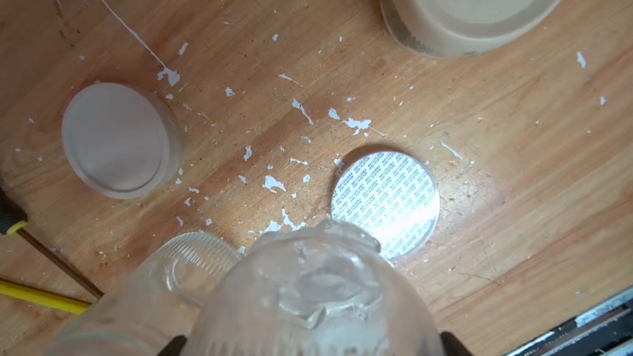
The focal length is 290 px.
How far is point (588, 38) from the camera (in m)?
0.20
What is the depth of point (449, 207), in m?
0.23
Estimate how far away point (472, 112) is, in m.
0.21
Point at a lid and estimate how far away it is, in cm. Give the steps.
Pixel: (117, 136)
Endpoints: (65, 153), (167, 127)
Span in pixels = √((167 − 65)² + (153 − 127)²) = 105 px
Actual span ≈ 8.0 cm
Distance from the camera = focal length × actual span / span in pixels = 290 × 8.0 / 105 = 22.1 cm
